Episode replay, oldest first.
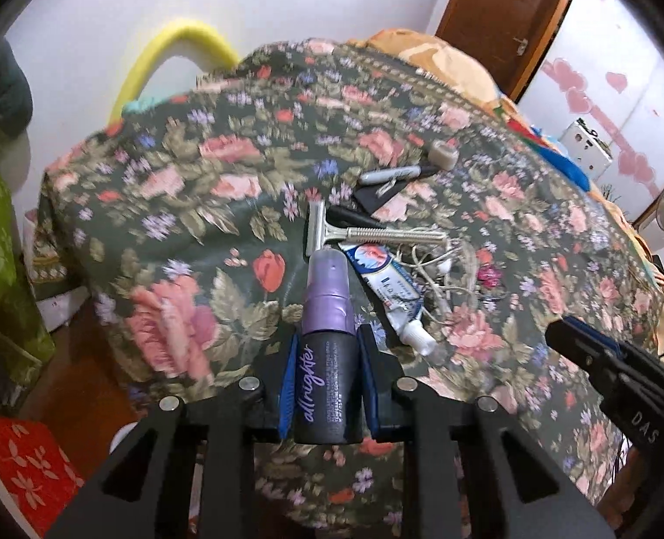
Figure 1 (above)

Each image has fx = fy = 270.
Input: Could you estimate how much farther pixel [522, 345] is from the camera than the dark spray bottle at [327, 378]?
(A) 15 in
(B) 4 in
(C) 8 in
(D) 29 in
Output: B
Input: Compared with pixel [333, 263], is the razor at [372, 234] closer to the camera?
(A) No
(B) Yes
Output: A
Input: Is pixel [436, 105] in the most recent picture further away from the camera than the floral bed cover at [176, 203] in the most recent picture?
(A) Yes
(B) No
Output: A
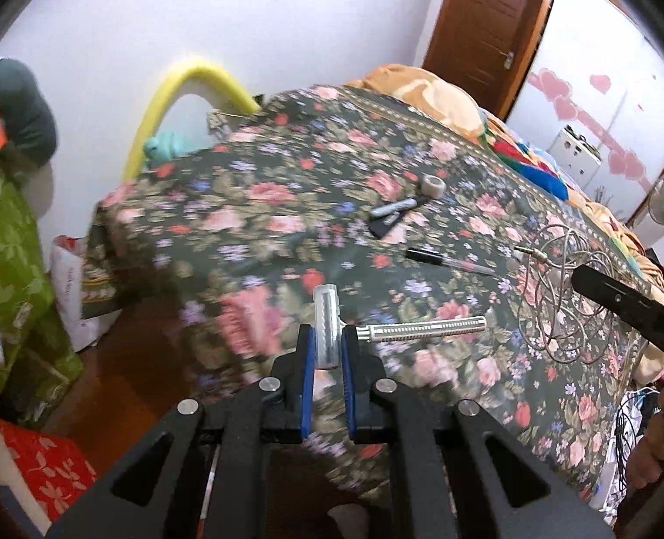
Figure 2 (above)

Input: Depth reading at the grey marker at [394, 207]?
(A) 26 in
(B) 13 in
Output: B
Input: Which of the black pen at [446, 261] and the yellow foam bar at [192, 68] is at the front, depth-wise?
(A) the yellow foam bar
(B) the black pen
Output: B
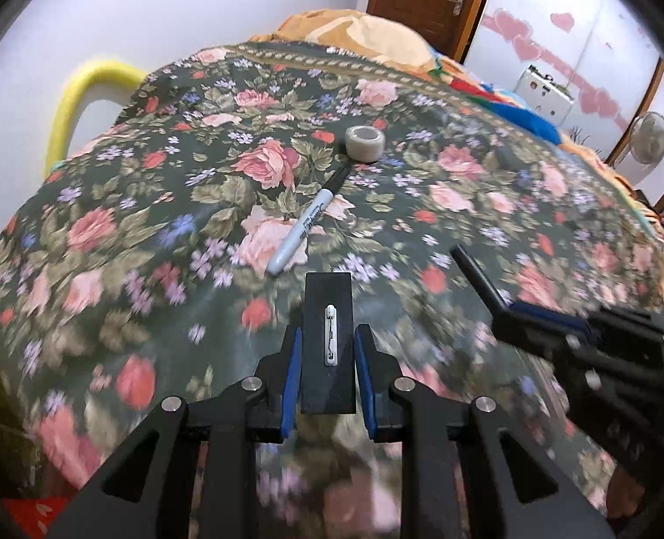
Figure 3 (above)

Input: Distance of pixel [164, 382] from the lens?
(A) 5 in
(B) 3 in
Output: A
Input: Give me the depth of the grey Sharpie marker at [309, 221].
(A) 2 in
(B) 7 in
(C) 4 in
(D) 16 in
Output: B
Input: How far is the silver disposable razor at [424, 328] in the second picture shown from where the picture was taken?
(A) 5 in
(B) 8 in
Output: A
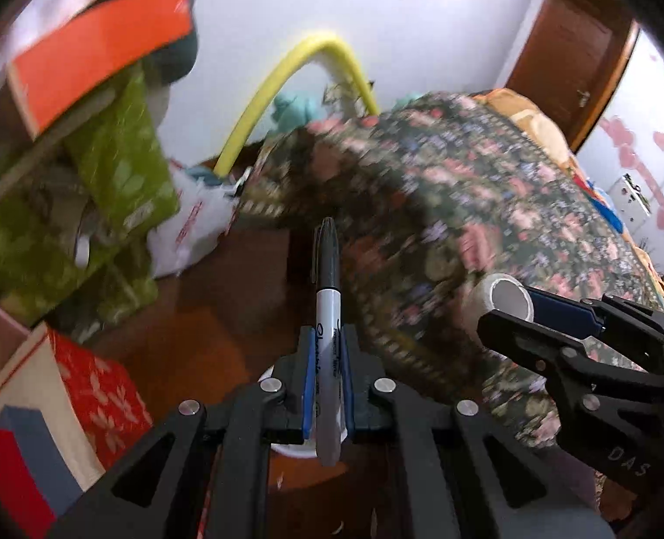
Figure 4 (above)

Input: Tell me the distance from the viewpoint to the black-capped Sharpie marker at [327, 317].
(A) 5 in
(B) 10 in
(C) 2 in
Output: A
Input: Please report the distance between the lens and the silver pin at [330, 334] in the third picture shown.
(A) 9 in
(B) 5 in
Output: B
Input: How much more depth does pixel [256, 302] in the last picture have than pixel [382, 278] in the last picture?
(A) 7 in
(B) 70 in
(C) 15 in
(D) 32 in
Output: C
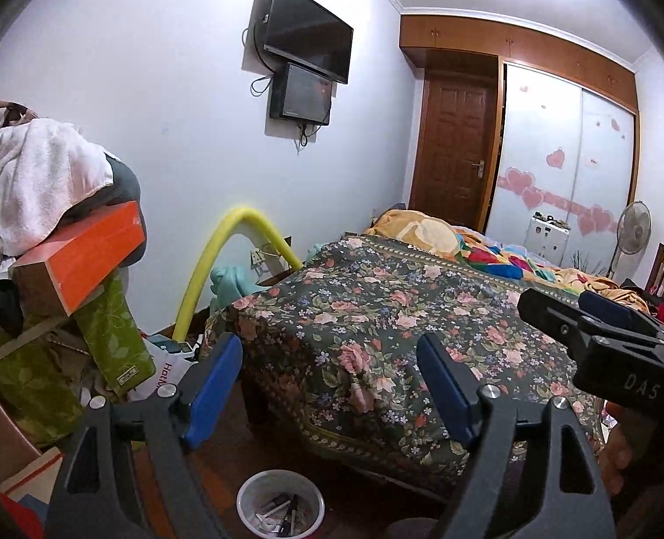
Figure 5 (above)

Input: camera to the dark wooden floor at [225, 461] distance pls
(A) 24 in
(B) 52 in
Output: A
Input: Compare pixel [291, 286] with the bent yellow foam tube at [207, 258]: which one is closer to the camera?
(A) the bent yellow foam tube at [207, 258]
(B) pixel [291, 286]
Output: B
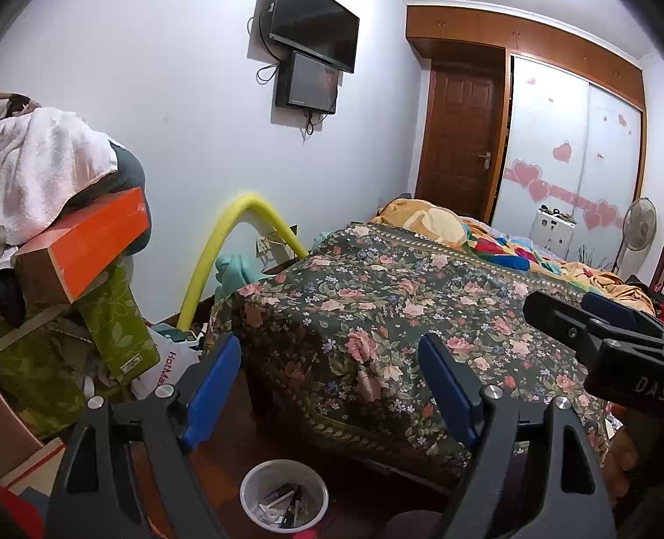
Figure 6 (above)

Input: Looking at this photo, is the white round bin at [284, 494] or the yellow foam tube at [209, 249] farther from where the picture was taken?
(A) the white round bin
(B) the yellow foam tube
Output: B
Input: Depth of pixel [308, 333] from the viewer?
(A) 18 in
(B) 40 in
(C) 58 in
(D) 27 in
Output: A
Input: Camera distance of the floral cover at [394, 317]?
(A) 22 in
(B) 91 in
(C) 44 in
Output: A
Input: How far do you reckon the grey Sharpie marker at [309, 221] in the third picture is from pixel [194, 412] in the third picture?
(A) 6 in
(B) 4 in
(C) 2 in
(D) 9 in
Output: A
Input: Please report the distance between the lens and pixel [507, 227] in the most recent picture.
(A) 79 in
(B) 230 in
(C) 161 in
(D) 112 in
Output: A
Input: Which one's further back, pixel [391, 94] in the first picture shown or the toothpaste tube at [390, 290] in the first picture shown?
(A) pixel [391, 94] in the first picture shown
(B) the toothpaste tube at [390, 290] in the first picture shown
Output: A
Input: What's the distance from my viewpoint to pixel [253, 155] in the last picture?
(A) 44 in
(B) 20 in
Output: A
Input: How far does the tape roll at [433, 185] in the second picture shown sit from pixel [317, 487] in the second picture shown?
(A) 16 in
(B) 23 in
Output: B
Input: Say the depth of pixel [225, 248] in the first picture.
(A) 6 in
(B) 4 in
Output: A
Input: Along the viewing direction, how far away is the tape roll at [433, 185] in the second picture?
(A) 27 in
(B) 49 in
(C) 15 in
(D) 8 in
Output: C
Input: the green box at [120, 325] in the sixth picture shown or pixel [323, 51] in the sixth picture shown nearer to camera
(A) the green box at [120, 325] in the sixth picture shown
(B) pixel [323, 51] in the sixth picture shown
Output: A
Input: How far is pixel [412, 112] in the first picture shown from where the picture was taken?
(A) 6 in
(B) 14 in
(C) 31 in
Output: B
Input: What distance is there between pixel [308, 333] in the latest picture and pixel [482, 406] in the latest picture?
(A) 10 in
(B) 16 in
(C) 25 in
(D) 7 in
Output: B
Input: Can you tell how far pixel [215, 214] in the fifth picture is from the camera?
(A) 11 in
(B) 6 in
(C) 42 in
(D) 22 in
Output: C
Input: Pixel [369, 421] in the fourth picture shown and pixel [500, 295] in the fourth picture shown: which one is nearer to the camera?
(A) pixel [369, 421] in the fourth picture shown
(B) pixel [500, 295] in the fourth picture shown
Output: A
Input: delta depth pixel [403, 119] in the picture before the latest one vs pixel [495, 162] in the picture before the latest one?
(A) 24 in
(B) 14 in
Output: A
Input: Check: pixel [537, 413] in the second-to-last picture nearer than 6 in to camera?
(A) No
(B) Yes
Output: B
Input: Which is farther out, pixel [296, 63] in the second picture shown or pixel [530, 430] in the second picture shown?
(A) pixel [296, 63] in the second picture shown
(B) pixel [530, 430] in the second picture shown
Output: A
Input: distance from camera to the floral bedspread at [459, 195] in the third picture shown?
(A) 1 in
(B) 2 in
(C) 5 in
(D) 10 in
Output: D
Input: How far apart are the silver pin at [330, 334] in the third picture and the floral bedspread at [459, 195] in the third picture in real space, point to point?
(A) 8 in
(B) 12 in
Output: A
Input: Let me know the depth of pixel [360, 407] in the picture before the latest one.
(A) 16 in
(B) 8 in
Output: A
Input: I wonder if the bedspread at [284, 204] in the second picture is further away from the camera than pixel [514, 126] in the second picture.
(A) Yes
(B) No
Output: B
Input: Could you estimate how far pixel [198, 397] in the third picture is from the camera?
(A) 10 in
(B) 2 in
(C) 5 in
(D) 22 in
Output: C
